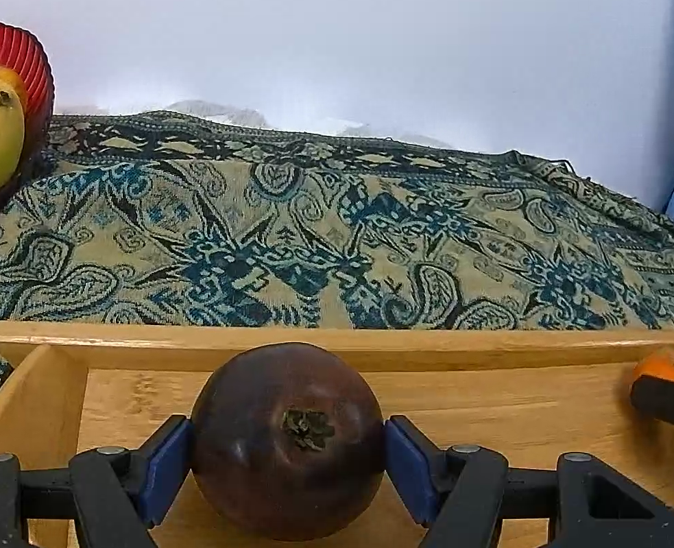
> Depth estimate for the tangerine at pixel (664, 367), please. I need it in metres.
0.232 metres
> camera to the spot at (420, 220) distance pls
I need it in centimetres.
35.5 centimetres
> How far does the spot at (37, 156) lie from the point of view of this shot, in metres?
0.290 metres
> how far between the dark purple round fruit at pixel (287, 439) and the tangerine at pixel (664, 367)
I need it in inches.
8.6 inches
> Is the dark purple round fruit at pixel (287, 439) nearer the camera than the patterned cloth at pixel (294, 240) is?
yes
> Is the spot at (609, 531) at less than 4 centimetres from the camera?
no
